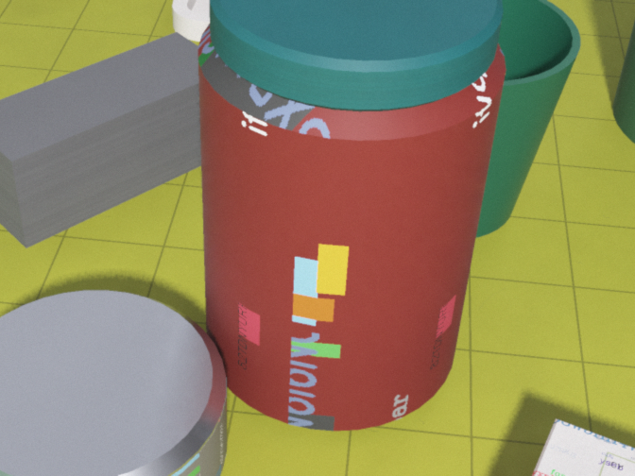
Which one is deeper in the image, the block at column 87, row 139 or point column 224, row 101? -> block at column 87, row 139
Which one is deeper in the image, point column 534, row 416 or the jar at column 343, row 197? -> point column 534, row 416
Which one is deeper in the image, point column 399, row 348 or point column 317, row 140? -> point column 399, row 348
